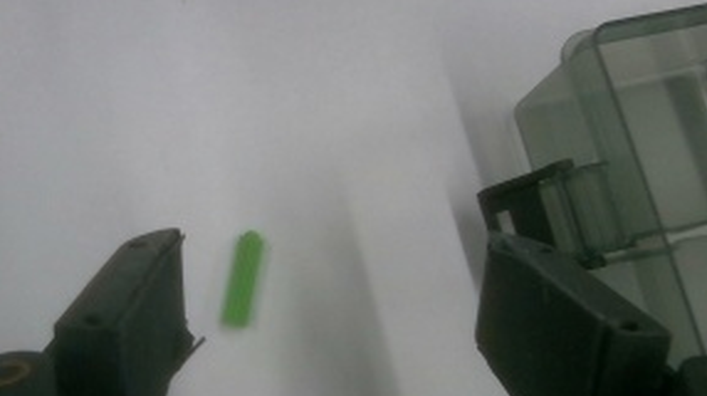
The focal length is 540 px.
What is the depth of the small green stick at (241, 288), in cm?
14.2
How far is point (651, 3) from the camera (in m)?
0.165
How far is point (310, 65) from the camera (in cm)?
15.6
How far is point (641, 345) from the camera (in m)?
0.064
